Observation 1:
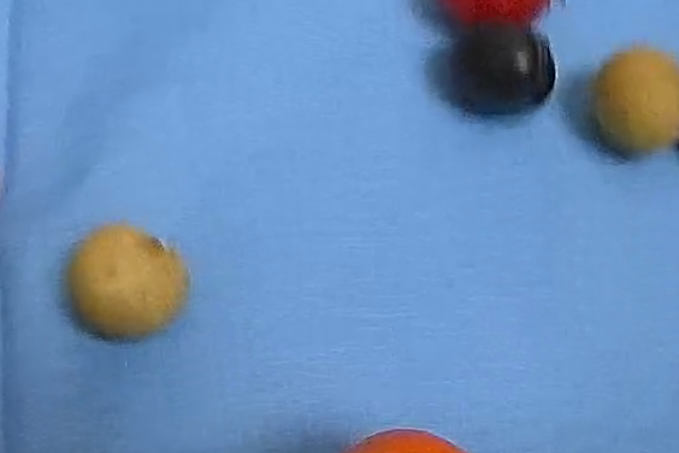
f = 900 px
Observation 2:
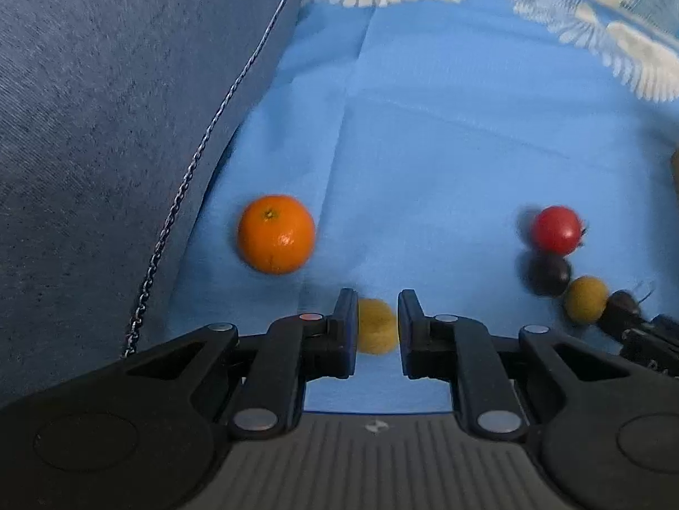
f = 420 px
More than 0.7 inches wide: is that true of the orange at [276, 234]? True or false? true
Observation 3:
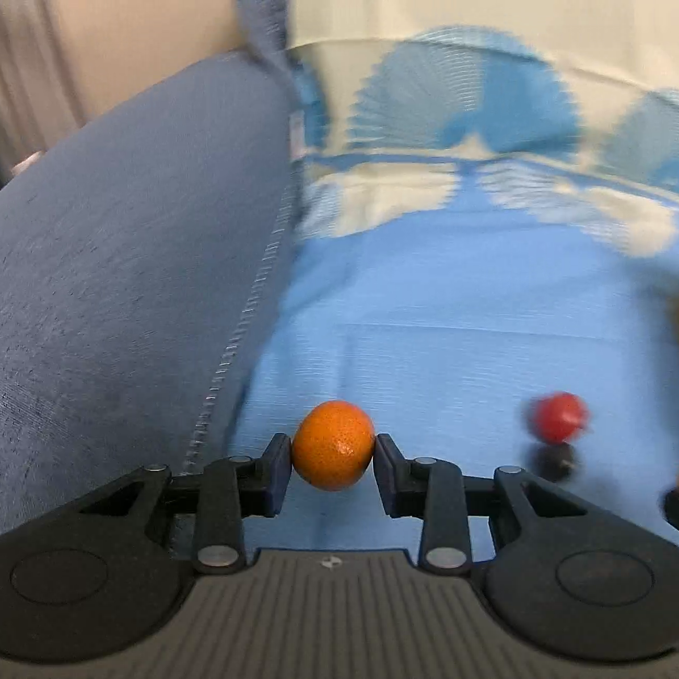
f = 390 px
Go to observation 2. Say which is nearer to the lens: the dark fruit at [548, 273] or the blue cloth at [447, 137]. The dark fruit is in front.
